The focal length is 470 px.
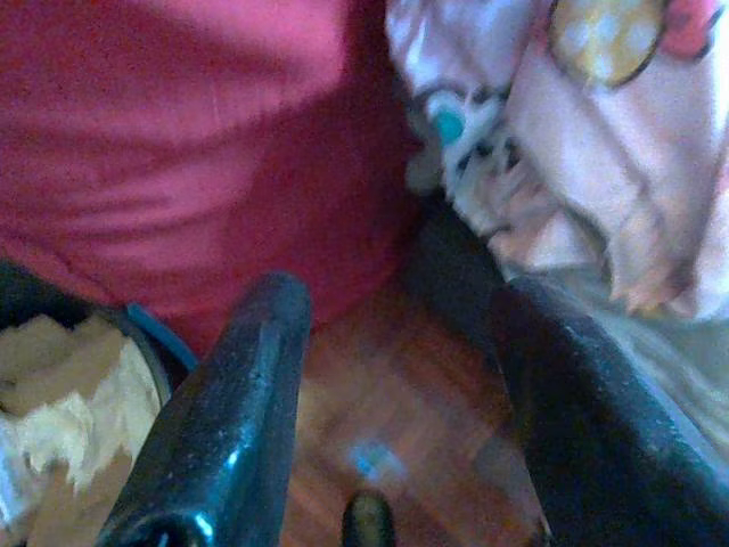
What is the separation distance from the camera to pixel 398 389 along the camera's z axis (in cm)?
64.9

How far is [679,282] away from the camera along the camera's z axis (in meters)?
0.28

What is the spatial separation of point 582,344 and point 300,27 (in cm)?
21.5

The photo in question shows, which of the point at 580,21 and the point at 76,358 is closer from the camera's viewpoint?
the point at 580,21

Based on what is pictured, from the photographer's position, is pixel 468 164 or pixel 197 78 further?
pixel 468 164

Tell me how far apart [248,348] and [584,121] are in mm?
259

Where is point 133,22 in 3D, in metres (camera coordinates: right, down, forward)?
(-0.079, -0.086, 0.155)

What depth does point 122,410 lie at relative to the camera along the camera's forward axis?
0.47 m

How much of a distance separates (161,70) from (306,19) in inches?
3.29

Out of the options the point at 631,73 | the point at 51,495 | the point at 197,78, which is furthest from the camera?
the point at 51,495

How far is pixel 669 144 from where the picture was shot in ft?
0.83

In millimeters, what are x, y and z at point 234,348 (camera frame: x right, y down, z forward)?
(-20, 11, 68)

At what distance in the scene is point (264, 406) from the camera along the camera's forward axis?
0.06m

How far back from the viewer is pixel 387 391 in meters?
0.65

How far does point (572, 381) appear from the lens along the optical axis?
66 millimetres

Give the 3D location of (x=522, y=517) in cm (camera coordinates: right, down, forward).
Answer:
(21.2, 33.0, 60.7)

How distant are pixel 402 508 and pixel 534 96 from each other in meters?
0.54

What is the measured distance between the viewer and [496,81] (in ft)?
0.93

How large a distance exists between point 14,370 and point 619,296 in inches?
21.63

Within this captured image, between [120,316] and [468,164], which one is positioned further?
[120,316]

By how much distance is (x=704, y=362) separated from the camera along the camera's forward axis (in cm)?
33.2

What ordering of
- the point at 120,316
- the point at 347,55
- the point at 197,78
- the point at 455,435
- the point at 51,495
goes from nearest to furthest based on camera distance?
the point at 197,78 → the point at 347,55 → the point at 120,316 → the point at 51,495 → the point at 455,435

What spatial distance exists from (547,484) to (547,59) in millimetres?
256
